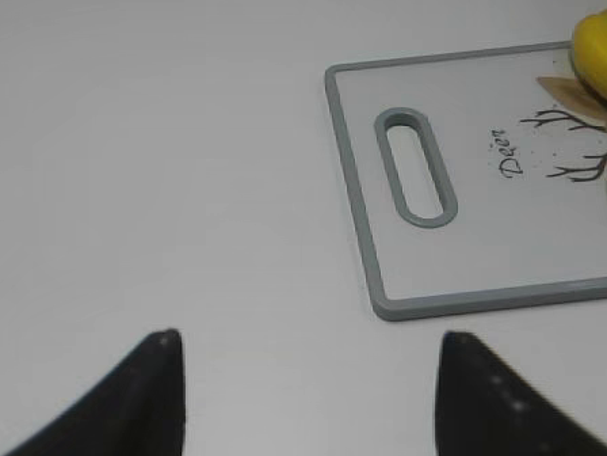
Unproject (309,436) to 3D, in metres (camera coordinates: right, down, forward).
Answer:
(0.003, 0.106, 0.344)

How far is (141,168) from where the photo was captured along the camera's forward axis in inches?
18.15

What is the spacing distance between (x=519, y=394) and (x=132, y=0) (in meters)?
0.571

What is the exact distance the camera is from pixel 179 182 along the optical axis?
0.452 metres

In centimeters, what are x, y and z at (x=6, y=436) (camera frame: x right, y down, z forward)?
(-15.3, 10.7, 34.8)

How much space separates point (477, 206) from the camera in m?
0.423

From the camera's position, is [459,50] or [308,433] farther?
[459,50]

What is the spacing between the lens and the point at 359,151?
1.497 ft

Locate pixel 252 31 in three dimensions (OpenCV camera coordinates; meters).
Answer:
(-0.043, -0.165, 0.553)

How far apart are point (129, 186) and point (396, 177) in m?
0.180

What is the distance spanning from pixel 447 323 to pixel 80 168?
0.268 m

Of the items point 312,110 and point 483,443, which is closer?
point 483,443

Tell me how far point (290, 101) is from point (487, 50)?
0.523 feet

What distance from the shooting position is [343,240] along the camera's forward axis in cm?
41.8

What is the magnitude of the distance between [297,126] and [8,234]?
8.18 inches

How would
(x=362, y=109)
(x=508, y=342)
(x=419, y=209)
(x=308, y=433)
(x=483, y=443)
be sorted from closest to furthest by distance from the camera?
(x=483, y=443) < (x=308, y=433) < (x=508, y=342) < (x=419, y=209) < (x=362, y=109)

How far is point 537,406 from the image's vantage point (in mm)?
92

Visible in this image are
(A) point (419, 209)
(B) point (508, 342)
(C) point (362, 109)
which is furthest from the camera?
(C) point (362, 109)

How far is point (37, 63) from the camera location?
0.535 meters

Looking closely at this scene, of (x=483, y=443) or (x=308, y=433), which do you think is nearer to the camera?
(x=483, y=443)

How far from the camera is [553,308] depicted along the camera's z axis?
1.267ft

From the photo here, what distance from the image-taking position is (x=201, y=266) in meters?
0.409

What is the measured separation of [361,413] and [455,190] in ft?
0.528
